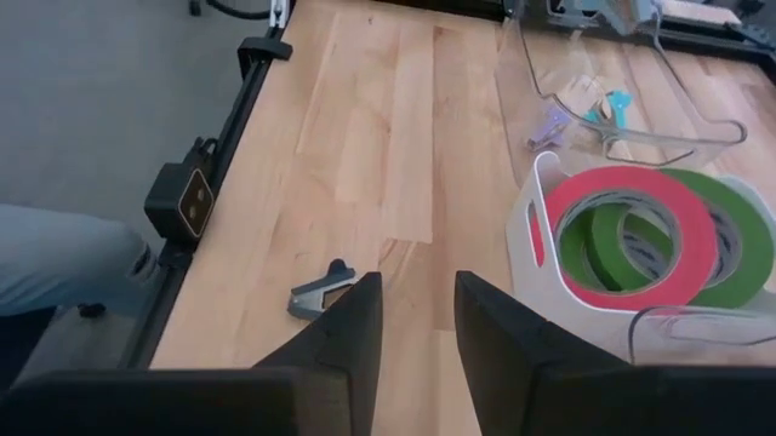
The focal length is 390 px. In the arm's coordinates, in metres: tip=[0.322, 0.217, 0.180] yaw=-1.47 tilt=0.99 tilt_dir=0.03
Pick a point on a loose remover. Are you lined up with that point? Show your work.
Loose remover: at (318, 291)
Going straight down, the gripper lands at: (370, 415)
Error right in the image ≈ -0.043 m
Error up in the image ≈ 0.082 m
Image right, in the arm's axes = (cos(yaw), sin(yaw)) = (cos(-1.47), sin(-1.47)) = (0.101, -0.995)
Image up, in the arm's axes = (-sin(yaw), cos(yaw)) = (0.995, 0.101)
Move = error right × image right + error up × image up = -0.043 × (0.101, -0.995) + 0.082 × (0.995, 0.101) = (0.077, 0.051) m
Goal = tip + move = (0.322, 0.217) + (0.077, 0.051) = (0.399, 0.268) m
Distance to move = √(0.077² + 0.051²) = 0.092 m
Lined up (within 0.02 m)? 0.092 ≥ 0.02, so no
